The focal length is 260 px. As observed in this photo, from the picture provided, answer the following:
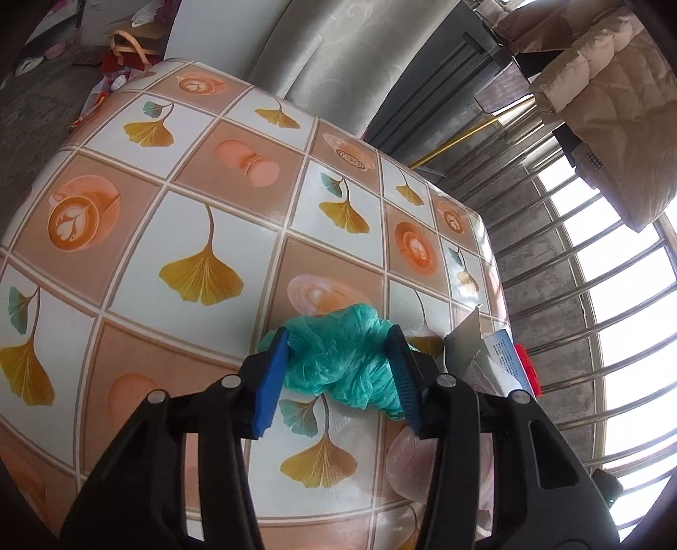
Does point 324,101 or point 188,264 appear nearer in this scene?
point 188,264

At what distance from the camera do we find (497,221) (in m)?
1.059

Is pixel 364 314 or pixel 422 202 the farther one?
pixel 422 202

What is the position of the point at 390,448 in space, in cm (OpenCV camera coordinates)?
(3.5, 12.3, 14.6)

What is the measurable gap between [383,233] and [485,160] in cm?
137.1

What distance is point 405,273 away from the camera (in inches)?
9.67

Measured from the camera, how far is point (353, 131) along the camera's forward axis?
2.012 feet

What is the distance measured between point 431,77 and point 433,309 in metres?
0.615

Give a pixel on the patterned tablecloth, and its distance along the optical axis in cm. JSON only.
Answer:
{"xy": [191, 220], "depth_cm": 15.0}

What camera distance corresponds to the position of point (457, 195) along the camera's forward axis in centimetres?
135.3

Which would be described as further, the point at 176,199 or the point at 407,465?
the point at 176,199

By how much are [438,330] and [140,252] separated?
0.258 m

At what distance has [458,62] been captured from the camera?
1.483 ft

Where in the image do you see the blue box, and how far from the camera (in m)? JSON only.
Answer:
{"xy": [506, 351], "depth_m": 0.158}

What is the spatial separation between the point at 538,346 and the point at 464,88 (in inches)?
35.06

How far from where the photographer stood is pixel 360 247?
225 millimetres

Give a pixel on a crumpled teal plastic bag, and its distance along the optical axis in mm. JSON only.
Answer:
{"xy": [339, 360], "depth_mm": 120}

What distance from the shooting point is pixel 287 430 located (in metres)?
0.129

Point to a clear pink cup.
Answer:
(411, 466)

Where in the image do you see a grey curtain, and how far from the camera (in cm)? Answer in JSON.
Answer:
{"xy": [330, 55], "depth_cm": 43.8}

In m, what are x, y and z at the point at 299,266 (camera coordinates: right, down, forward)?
(-0.029, -0.002, 0.184)

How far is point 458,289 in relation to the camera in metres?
0.290
